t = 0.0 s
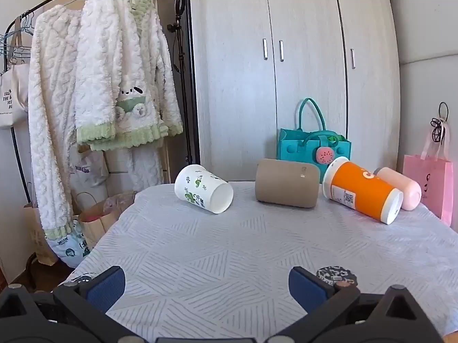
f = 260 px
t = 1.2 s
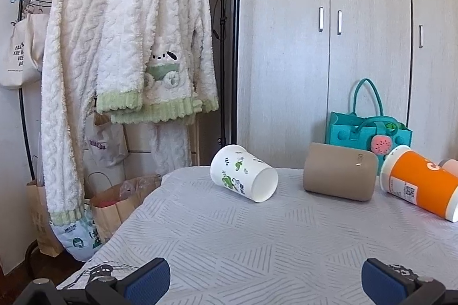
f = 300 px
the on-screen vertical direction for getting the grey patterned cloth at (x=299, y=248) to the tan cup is up
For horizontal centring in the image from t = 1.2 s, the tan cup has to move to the left.
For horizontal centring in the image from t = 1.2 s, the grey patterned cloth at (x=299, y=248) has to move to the left.
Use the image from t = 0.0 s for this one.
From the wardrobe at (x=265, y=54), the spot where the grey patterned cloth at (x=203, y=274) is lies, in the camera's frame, 0.261 metres left, 0.732 metres down and 0.660 metres back.
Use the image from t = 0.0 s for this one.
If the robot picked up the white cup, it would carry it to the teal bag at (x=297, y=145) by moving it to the right in the frame.
